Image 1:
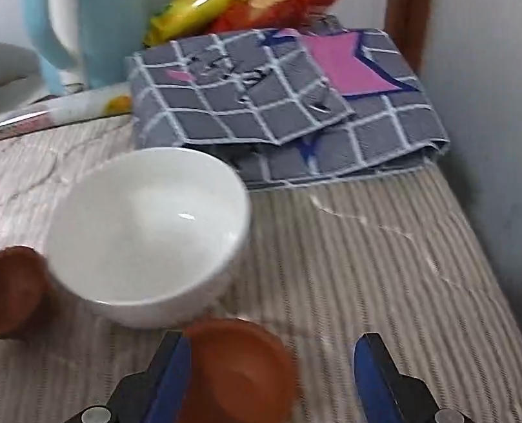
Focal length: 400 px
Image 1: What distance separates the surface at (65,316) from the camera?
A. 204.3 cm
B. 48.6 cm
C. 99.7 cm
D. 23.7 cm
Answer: D
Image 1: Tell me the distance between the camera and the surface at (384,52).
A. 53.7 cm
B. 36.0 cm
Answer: B
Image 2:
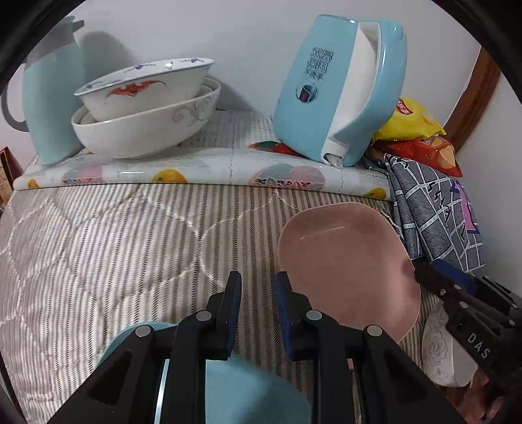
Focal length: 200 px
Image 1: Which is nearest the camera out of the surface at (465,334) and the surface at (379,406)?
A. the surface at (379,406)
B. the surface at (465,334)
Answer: A
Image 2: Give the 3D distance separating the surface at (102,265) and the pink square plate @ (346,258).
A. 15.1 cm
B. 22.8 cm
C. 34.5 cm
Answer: B
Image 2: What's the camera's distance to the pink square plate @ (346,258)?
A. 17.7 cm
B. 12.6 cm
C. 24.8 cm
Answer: A
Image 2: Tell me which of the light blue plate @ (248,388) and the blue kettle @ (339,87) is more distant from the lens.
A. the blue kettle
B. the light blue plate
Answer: A
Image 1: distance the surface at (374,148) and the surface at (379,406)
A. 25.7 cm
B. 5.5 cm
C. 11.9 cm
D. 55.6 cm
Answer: A
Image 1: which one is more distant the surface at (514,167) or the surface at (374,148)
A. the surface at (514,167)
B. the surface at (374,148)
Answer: A
